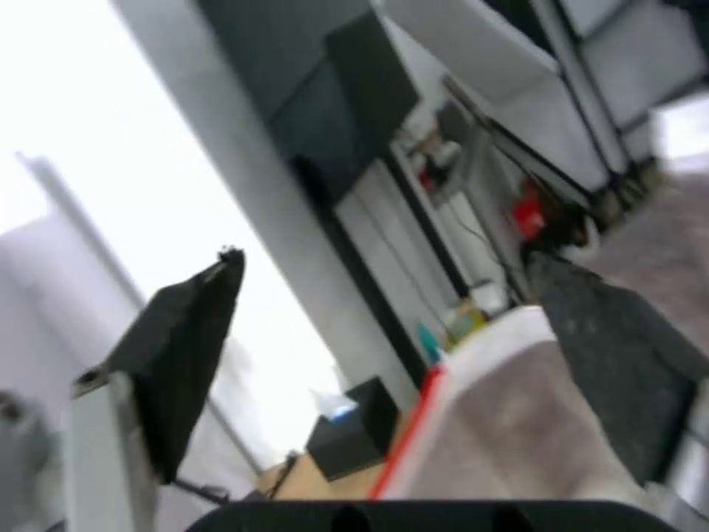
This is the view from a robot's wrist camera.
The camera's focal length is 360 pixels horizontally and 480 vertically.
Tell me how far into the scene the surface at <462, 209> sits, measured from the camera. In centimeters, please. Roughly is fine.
176 centimeters
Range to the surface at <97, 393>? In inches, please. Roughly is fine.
3 inches
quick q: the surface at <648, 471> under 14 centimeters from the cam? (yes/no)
yes
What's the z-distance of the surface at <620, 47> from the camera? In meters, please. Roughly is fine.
2.28 meters
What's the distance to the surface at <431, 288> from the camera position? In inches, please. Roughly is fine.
50 inches
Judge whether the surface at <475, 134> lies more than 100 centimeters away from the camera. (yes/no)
yes
